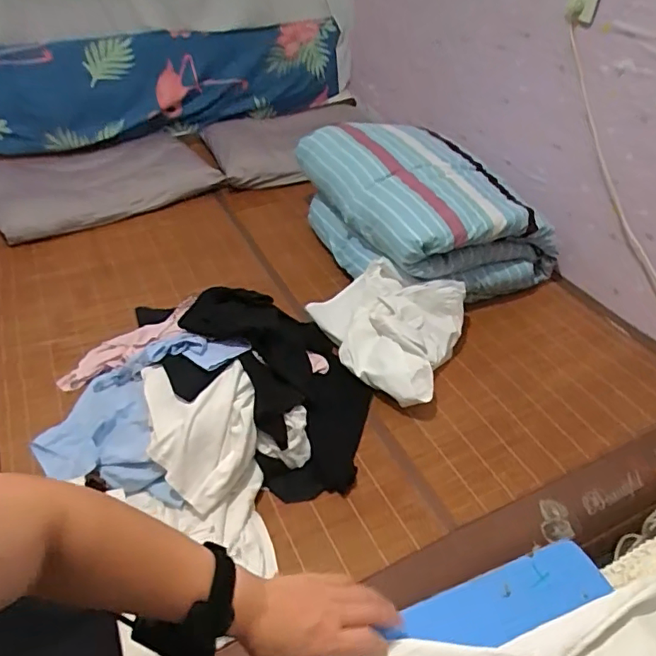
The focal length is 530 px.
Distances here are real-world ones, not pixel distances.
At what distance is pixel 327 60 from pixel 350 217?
3.664ft

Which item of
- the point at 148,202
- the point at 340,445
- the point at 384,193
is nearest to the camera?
the point at 340,445

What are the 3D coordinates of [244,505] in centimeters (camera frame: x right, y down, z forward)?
(-15.2, 32.2, 96.5)

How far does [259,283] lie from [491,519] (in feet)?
3.427

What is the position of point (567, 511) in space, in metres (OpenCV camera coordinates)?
(0.452, 0.346, 1.004)

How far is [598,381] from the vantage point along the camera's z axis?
119.7 cm

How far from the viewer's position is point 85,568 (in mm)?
359

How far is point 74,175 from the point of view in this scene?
6.154 feet

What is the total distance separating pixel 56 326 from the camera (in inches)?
55.73

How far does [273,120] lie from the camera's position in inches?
87.10

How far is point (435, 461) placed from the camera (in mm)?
1072

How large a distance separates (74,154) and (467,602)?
77.83 inches

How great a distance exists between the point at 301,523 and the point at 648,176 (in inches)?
43.06

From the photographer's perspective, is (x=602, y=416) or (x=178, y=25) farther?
(x=178, y=25)

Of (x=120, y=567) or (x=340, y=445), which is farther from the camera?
(x=340, y=445)

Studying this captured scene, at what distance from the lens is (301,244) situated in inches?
67.44

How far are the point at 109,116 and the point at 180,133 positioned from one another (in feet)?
0.891

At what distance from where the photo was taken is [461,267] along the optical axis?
1.308m

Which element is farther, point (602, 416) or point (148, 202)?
point (148, 202)

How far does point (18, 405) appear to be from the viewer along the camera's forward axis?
1.195 meters

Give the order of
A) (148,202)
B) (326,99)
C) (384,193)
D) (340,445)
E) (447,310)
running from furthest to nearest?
(326,99)
(148,202)
(384,193)
(447,310)
(340,445)

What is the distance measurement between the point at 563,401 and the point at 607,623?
2.313 ft

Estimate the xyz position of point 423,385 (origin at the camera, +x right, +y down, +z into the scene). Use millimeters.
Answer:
(202, 122, 1126)
